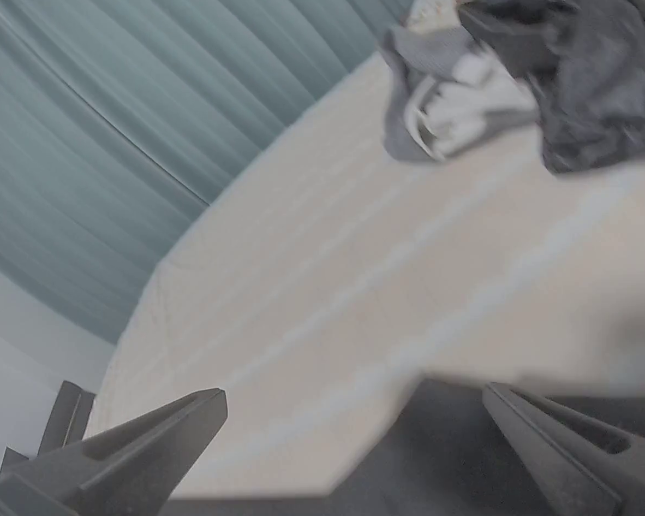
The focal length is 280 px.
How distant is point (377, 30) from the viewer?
42.48 inches

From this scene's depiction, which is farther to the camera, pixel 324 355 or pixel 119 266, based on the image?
pixel 119 266

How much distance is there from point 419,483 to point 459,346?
7.3cm

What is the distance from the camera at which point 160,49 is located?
100.2cm

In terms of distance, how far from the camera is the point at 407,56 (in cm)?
22.5

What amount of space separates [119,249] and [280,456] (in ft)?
6.122

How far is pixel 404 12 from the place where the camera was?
102.9cm

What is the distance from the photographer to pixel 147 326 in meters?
0.715

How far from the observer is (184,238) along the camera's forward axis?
1.114m

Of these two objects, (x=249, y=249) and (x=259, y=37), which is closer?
(x=249, y=249)

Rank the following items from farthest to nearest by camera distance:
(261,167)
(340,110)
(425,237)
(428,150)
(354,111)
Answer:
1. (261,167)
2. (340,110)
3. (354,111)
4. (428,150)
5. (425,237)

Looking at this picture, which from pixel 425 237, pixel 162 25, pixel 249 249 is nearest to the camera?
pixel 425 237

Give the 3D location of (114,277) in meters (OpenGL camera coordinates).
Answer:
(-1.402, -0.137, -1.669)

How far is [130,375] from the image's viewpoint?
1.916 feet

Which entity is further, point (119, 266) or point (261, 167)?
point (119, 266)

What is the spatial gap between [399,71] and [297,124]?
0.728 metres

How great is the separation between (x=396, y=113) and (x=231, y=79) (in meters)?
1.215

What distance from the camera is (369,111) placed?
0.464 meters

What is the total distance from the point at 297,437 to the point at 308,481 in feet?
0.105

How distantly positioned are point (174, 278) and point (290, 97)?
3.181ft

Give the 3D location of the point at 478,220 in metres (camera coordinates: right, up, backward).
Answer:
(0.107, 0.025, -0.177)

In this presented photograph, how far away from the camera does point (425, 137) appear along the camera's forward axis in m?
0.237

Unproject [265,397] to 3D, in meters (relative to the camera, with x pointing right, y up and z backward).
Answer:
(-0.050, -0.118, -0.225)
